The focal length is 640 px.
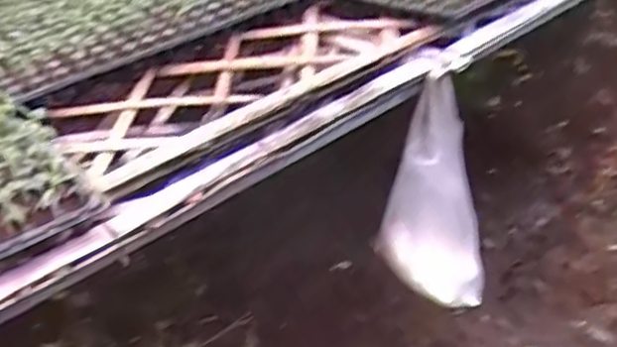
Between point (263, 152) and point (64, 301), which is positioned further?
point (64, 301)

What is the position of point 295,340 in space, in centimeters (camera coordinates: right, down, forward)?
(-3.5, 43.4, 166.5)

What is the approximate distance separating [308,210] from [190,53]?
2.524 ft

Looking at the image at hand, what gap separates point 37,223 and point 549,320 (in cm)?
133.5

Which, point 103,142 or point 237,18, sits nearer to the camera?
point 103,142

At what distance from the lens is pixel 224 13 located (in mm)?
1042

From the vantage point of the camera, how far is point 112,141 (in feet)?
2.693

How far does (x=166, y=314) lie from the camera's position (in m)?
1.654

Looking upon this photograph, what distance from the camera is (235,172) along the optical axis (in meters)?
0.761

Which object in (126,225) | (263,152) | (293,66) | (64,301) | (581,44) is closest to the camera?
(126,225)

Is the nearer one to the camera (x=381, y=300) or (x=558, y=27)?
(x=381, y=300)

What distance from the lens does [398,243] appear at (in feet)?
3.700

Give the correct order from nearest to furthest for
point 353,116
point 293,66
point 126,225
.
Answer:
point 126,225 < point 353,116 < point 293,66

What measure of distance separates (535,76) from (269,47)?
1.674 meters

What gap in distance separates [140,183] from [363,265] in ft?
3.297

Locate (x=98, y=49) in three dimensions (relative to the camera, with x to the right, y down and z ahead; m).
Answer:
(-0.310, -0.184, 0.948)

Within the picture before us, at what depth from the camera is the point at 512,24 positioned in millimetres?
1051

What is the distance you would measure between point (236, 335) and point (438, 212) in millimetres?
780

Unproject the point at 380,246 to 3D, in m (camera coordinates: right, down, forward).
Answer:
(0.136, 0.137, 1.209)

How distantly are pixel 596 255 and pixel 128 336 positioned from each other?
1257mm

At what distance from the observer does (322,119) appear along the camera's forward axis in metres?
0.834

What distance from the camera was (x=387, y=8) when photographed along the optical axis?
1037 mm

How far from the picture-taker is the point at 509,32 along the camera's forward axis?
1.055 m
